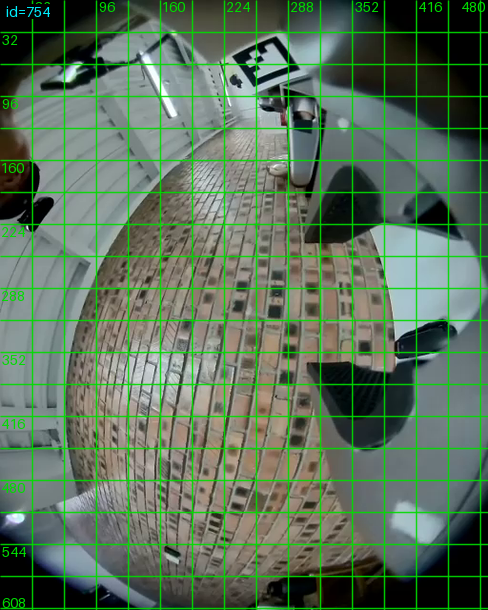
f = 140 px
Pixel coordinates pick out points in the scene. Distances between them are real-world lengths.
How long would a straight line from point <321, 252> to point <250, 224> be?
The straight-line distance between point <321, 252> and point <250, 224> is 31.6 centimetres.

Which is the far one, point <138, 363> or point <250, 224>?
Measured from the camera, the farther of point <138, 363> and point <250, 224> is point <250, 224>.

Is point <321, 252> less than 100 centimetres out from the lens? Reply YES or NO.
YES

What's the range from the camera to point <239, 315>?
The range from the camera to point <239, 315> is 42.8 centimetres.

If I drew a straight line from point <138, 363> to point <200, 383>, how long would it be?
Point <200, 383> lies at a distance from point <138, 363> of about 27.2 centimetres.

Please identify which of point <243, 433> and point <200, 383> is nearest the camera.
Between point <243, 433> and point <200, 383>, the one more in the foreground is point <243, 433>.

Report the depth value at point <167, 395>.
Seen from the camera, point <167, 395> lies at a depth of 37.6 centimetres.

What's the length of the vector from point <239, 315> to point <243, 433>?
As the crow flies, point <239, 315> to point <243, 433> is 32.7 centimetres.

